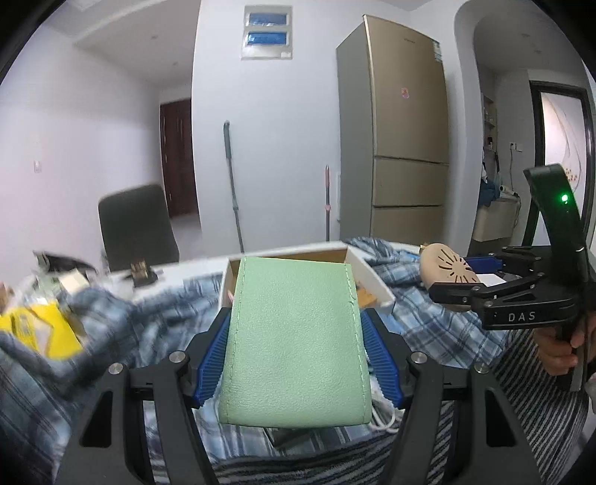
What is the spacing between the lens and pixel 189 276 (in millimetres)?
454

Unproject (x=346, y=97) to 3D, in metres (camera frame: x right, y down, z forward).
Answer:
(0.294, -0.933, 1.138)

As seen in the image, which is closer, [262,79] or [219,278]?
[219,278]

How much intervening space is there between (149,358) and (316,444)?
0.212 meters

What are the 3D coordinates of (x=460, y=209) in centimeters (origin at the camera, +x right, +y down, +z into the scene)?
(112.1, -29.5, 127.1)

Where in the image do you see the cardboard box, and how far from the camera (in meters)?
(367, 272), 0.379 meters

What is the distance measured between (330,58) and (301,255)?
1.489m

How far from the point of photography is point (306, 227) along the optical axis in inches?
62.19

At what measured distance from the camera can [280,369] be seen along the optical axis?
93 millimetres

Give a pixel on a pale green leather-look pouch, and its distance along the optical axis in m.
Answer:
(296,343), 0.103 m

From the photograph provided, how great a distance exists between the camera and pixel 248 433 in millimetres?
157

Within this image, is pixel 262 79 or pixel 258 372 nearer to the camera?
pixel 258 372

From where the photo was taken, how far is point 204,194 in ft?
4.418

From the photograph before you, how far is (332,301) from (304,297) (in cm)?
1.6

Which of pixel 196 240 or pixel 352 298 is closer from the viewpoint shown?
pixel 352 298

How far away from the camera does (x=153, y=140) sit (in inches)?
114.76

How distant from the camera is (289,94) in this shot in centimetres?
119.9

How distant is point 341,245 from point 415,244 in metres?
0.846

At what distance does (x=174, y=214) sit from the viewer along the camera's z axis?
12.301ft
